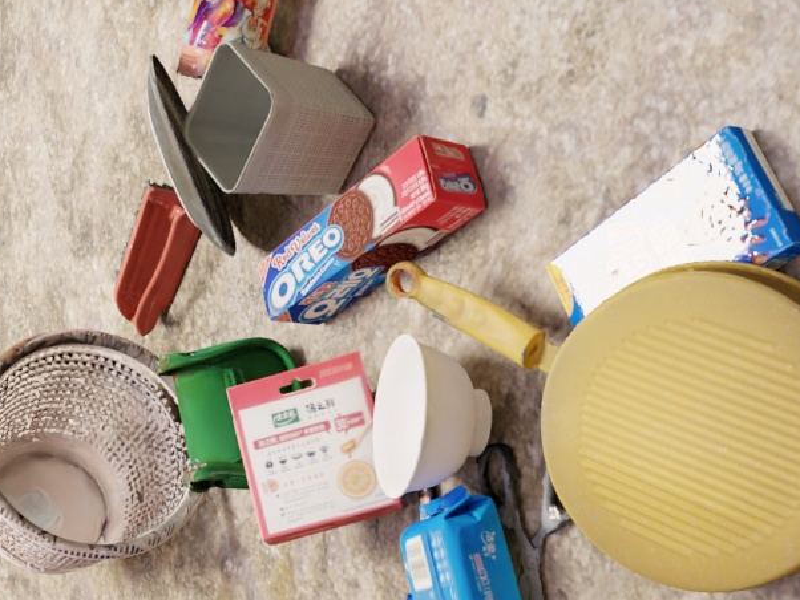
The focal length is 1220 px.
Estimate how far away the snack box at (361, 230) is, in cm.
94.7
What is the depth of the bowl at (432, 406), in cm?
88.3
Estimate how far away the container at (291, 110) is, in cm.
96.6
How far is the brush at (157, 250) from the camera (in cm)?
115.5
